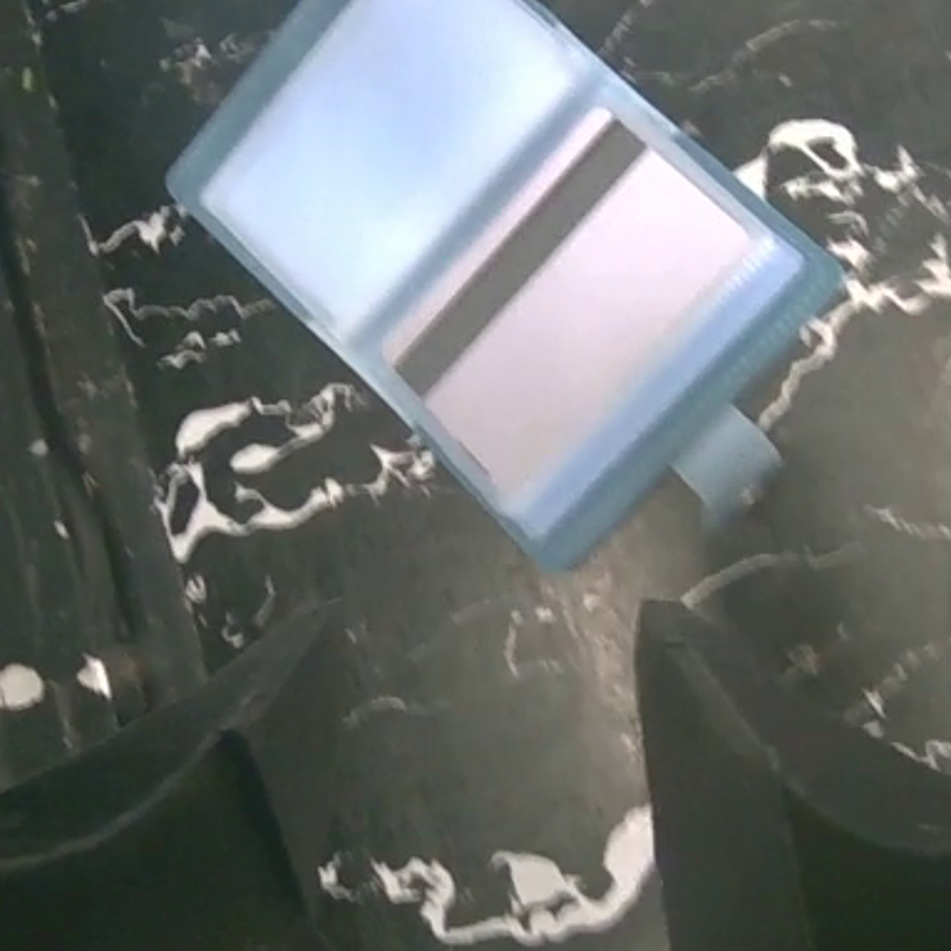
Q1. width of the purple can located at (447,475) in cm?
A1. Not visible.

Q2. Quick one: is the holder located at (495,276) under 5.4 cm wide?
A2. No.

